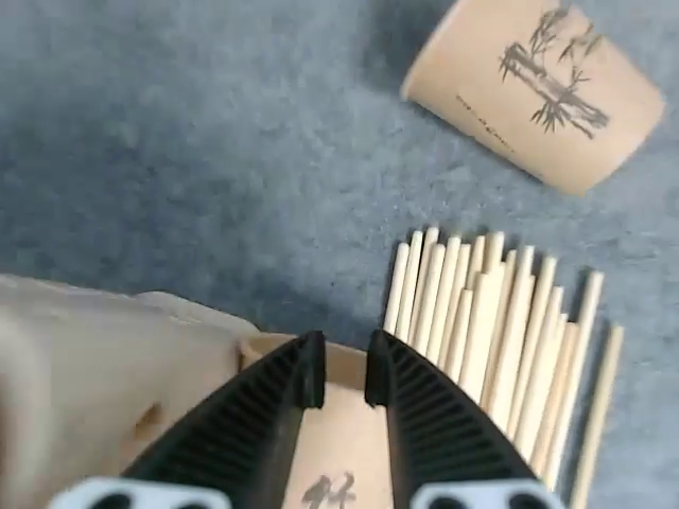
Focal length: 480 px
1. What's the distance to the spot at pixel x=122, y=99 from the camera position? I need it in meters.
0.242 m
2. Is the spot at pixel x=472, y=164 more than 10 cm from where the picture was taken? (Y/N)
Y
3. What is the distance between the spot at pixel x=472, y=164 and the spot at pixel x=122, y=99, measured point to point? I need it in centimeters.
17.8 cm
